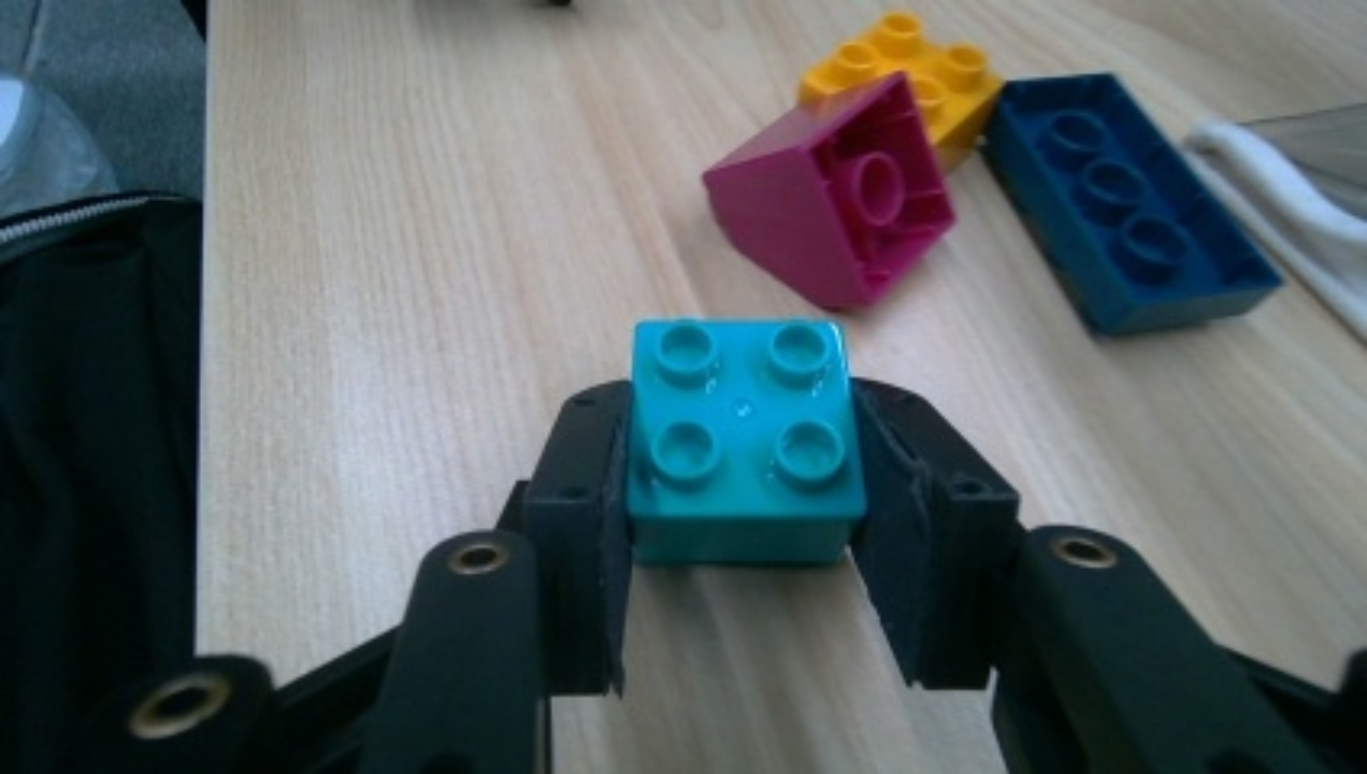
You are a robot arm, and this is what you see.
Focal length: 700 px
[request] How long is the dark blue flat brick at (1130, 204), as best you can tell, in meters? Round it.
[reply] Approximately 0.06 m
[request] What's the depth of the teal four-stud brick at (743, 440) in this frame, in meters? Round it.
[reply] Approximately 0.08 m
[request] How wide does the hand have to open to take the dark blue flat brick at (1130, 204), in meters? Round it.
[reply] Approximately 0.03 m
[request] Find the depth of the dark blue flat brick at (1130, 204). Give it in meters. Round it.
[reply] Approximately 0.14 m
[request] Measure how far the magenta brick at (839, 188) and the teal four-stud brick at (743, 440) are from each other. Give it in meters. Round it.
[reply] Approximately 0.06 m
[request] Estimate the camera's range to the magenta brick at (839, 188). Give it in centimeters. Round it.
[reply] Approximately 13 cm
